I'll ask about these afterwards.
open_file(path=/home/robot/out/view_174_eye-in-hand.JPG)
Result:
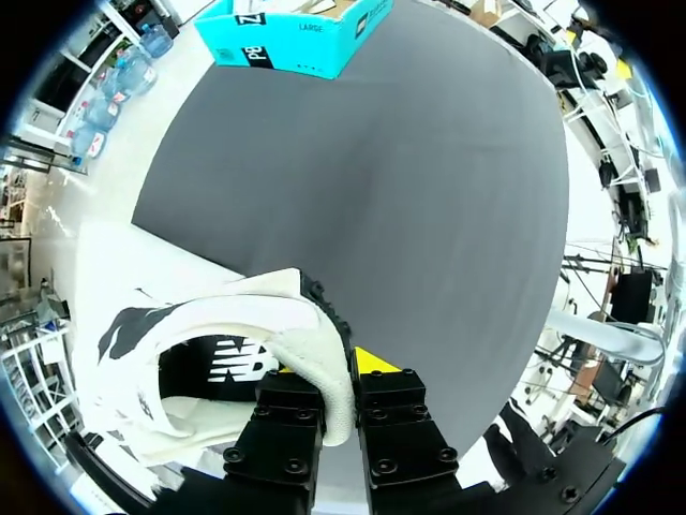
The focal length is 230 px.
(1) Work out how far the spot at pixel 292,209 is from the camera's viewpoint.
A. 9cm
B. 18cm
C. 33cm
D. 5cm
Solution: C. 33cm
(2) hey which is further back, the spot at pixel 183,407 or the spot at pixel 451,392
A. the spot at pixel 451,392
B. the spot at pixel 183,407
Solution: A. the spot at pixel 451,392
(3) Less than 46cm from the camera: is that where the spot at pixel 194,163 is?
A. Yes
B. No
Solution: A. Yes
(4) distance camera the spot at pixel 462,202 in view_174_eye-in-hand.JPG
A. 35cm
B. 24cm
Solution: A. 35cm
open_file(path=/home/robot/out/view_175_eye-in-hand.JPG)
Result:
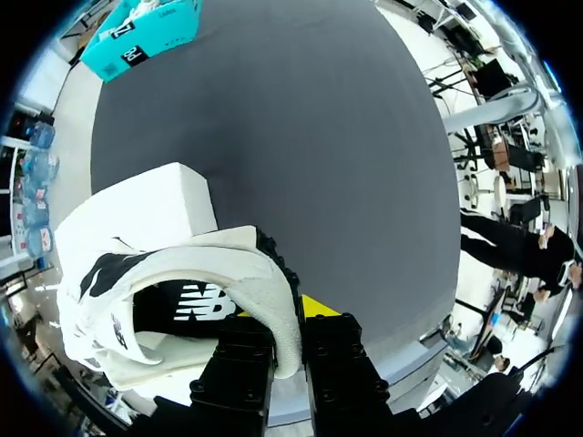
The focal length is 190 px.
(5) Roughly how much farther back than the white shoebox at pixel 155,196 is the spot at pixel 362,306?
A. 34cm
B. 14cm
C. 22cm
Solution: C. 22cm
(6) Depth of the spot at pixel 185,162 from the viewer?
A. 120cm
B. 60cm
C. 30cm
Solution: C. 30cm
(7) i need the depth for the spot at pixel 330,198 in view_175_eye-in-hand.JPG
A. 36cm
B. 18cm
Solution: A. 36cm
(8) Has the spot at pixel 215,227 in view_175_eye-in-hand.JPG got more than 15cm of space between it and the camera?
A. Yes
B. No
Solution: A. Yes
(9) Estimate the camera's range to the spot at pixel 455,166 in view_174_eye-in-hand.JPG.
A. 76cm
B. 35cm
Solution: B. 35cm
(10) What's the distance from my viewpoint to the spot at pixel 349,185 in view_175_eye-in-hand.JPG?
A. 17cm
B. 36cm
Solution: B. 36cm
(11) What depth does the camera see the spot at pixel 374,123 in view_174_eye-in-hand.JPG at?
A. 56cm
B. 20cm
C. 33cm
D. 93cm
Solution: C. 33cm
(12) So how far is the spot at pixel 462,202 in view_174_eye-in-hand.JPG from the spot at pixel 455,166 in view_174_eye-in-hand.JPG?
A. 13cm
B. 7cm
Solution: B. 7cm
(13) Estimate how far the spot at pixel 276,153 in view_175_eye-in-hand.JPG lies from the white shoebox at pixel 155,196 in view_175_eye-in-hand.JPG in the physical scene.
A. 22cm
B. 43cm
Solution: A. 22cm
